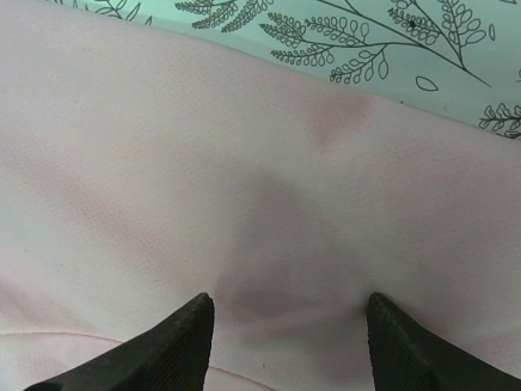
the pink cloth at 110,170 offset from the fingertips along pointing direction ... 0.04 meters
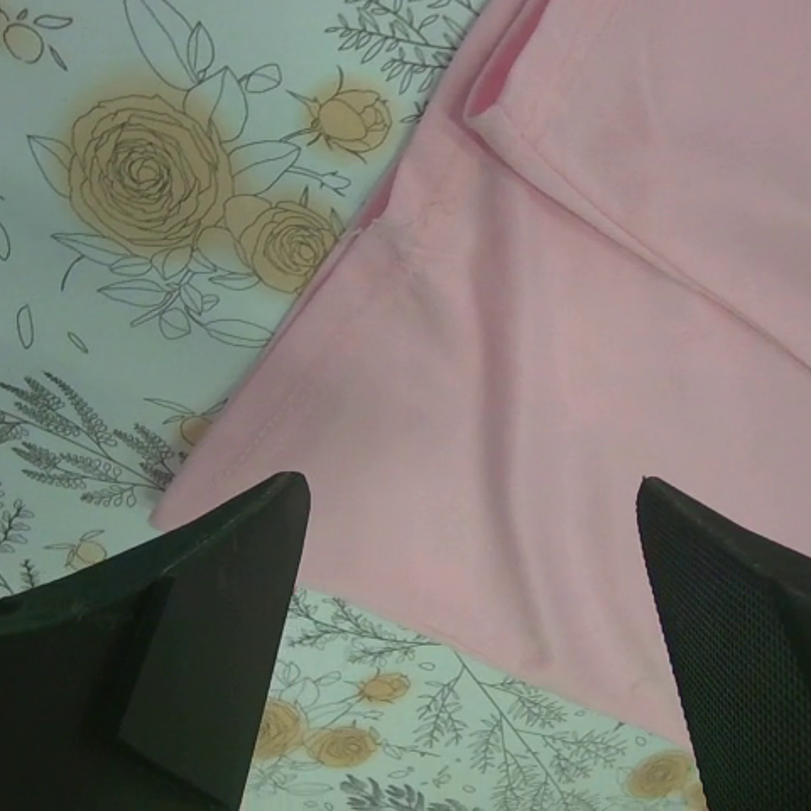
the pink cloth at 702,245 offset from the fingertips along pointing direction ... 0.10 meters
